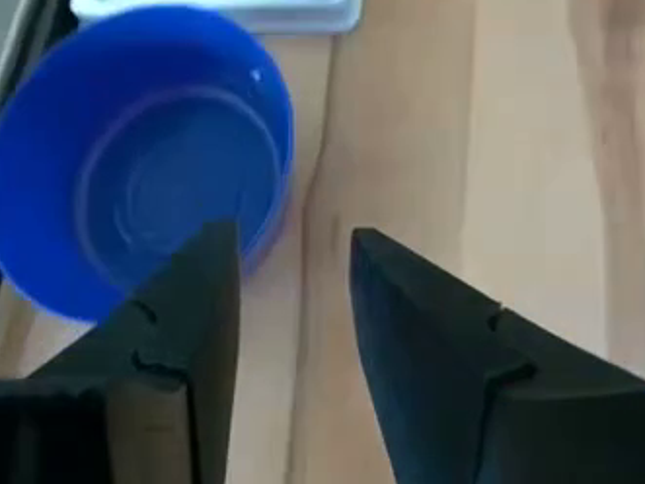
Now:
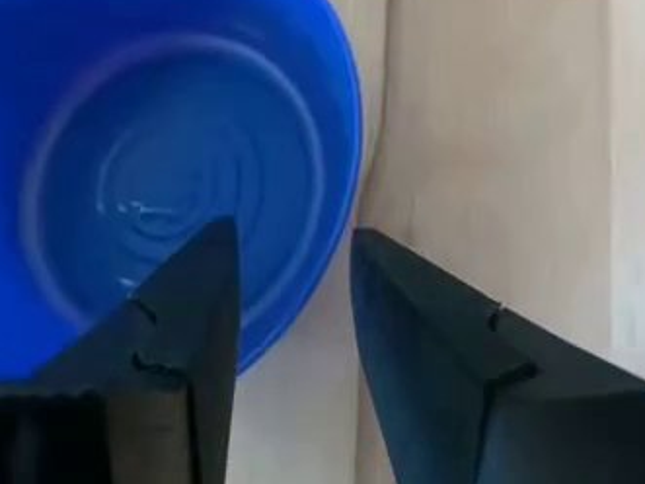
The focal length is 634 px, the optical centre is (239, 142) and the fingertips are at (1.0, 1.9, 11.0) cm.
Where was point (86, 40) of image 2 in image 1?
[124, 91]
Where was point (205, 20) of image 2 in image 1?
[203, 77]
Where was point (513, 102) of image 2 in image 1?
[407, 137]
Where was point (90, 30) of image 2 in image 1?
[127, 84]
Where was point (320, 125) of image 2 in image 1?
[280, 150]
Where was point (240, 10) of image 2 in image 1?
[228, 72]
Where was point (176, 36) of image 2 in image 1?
[182, 87]
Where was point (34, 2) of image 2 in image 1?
[91, 65]
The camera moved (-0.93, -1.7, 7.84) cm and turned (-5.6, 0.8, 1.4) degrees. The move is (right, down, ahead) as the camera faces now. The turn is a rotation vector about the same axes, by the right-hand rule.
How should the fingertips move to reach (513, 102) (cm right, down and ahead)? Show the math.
Match in image 1: (407, 137)
Lens distortion: small
Corrected for the turn = (407, 137) rotated by (5.6, -0.8, -1.4) degrees = (398, 71)
Disparity in x = 398 - 513 = -115 px
Pixels from centre = 398 - 239 = 159 px
Depth = (focal length * move right - pixels from centre * move ahead) / disparity = (634 * (-0.93) - 159 * 7.84) / (-115) = (-589.62 - 1246.56) / (-115) = -1836.18 / (-115) = 16.0 cm
Right of the camera = (x - centre x) * depth / focal length = (513 - 239) * 16.0 / 634 = 6.9 cm
Down from the camera = (y - centre y) * depth / focal length = (102 - 142) * 16.0 / 634 = -1.0 cm
Offset = (right, down, depth) - fingertips = (6.9, -1.0, 16.0) - (1.0, 1.9, 11.0) = (5.9, -2.9, 5.0) cm
Between the fingers? no
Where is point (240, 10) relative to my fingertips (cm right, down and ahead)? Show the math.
Match in image 1: (228, 72)
Lens distortion: small
Corrected for the turn = (228, 72) rotated by (5.6, -0.8, -1.4) degrees = (216, 9)
Disparity in x = 216 - 240 = -24 px
Pixels from centre = 216 - 239 = -23 px
Depth = (focal length * move right - pixels from centre * move ahead) / disparity = (634 * (-0.93) - (-23) * 7.84) / (-24) = (-589.62 - (-180.32)) / (-24) = -409.3 / (-24) = 17.1 cm
Right of the camera = (x - centre x) * depth / focal length = (240 - 239) * 17.1 / 634 = 0.0 cm
Down from the camera = (y - centre y) * depth / focal length = (10 - 142) * 17.1 / 634 = -3.6 cm
Offset = (right, down, depth) - fingertips = (0.0, -3.6, 17.1) - (1.0, 1.9, 11.0) = (-1.0, -5.5, 6.1) cm
Between the fingers? no
